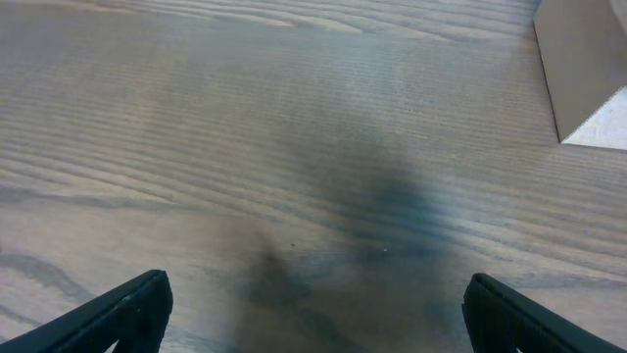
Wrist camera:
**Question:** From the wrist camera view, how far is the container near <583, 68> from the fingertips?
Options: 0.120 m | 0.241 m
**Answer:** 0.241 m

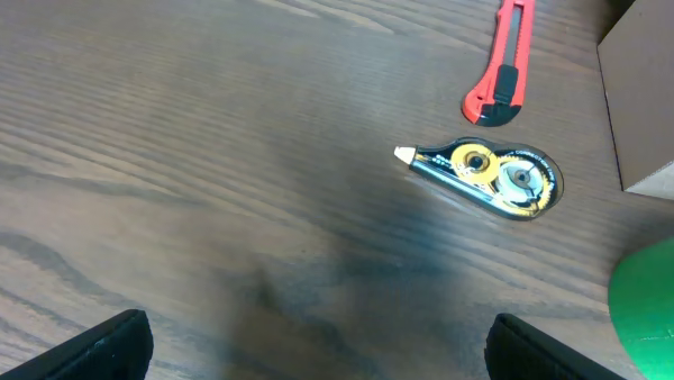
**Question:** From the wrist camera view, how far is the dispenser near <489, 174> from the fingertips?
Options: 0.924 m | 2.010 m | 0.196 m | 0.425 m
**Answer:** 0.196 m

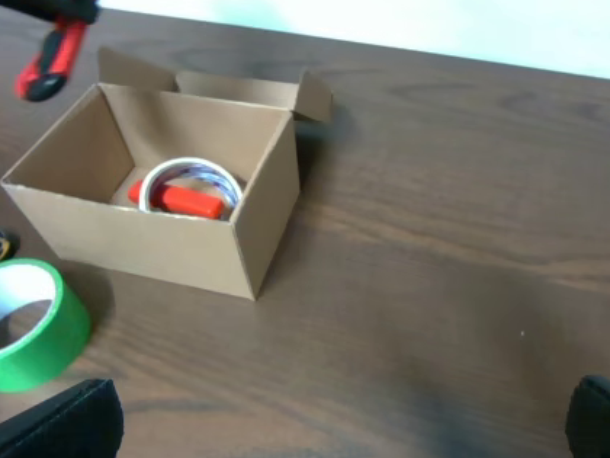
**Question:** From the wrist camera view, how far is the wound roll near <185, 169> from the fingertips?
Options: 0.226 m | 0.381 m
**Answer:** 0.381 m

